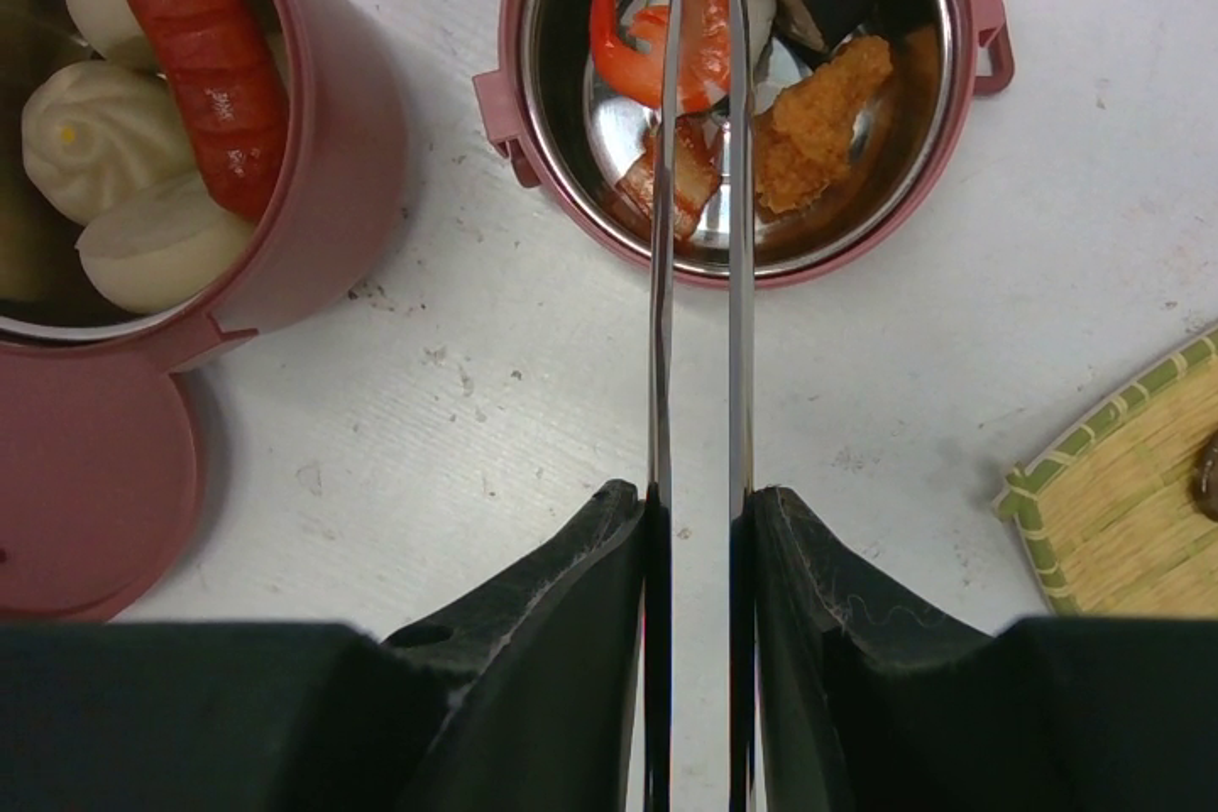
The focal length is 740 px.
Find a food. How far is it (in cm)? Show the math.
Pixel: (102, 127)
Endpoints: (64, 68), (129, 196)
Span in pixels = sqrt((129 - 64)^2 + (196 - 68)^2) = 144 px
True span ≈ 4.5 cm
Depth = focal length * true span / span in pixels = 740 * 4.5 / 144 = 23.1 cm
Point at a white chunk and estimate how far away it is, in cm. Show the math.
Pixel: (166, 241)
Endpoints: (96, 287), (221, 209)
Span in pixels = sqrt((221 - 96)^2 + (287 - 209)^2) = 147 px
True span ≈ 4.3 cm
Depth = focal length * true span / span in pixels = 740 * 4.3 / 147 = 21.6 cm
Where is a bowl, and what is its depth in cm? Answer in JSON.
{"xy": [565, 127], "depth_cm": 24.8}
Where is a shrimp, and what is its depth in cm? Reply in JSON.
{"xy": [630, 68], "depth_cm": 21.4}
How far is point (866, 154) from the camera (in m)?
0.258
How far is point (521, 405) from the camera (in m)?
0.297
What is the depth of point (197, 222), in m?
0.220
